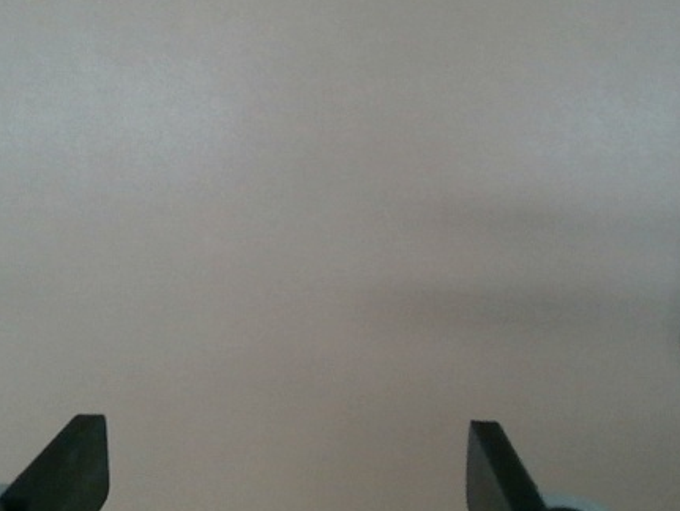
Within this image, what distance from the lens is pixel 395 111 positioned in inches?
22.68

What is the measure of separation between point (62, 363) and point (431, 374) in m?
0.36

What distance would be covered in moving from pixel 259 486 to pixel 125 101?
1.316ft

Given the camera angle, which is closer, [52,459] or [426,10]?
[52,459]

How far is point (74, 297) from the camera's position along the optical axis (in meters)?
0.59

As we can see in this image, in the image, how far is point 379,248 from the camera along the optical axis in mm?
594

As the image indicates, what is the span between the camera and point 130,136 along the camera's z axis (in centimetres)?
57.1

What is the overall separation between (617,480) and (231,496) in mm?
393

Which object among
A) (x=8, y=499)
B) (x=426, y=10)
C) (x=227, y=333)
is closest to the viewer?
(x=8, y=499)

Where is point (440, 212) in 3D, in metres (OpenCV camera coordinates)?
(0.097, -0.042, 0.591)

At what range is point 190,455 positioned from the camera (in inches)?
24.32

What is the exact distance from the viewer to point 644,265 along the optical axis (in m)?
0.61

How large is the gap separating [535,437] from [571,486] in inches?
2.59

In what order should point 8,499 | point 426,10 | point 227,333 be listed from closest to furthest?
point 8,499
point 426,10
point 227,333

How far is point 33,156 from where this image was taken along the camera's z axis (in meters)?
0.57

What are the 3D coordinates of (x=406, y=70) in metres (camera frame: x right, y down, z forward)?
(0.063, -0.175, 0.571)

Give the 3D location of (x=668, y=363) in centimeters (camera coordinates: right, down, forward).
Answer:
(32.8, 10.8, 62.1)

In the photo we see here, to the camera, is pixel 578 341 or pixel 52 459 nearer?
pixel 52 459

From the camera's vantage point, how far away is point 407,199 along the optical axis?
1.930 feet

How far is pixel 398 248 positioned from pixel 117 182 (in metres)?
0.28

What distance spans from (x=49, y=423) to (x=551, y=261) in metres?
0.52

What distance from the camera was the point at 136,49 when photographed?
559 millimetres

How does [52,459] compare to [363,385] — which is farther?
[363,385]
